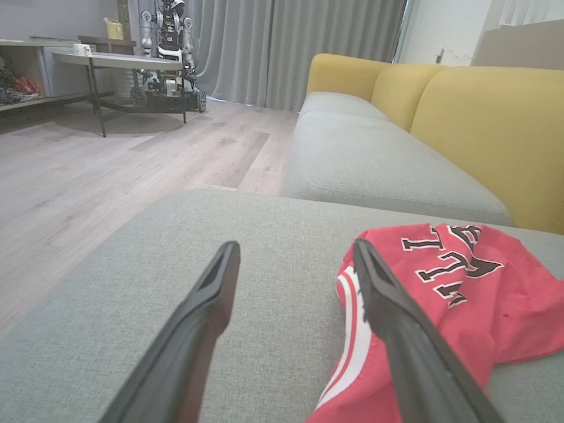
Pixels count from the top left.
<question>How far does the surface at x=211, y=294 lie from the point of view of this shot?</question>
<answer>0.080 m</answer>
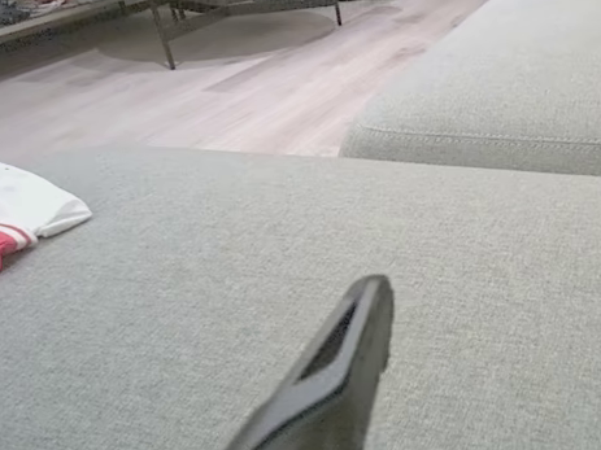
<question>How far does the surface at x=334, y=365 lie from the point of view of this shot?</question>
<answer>0.096 m</answer>
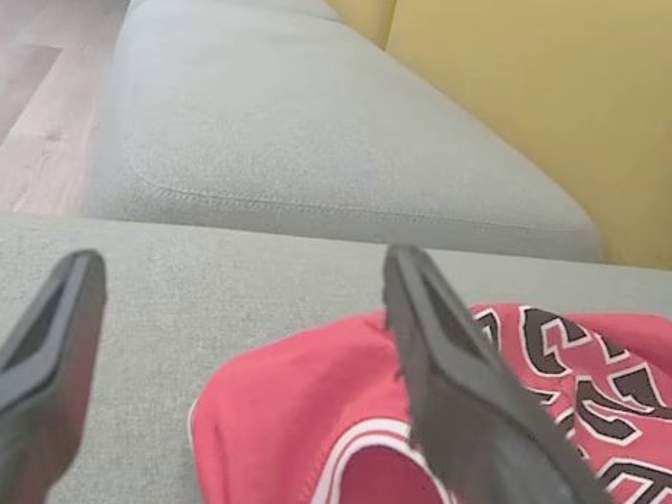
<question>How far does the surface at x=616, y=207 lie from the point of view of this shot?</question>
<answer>0.862 m</answer>
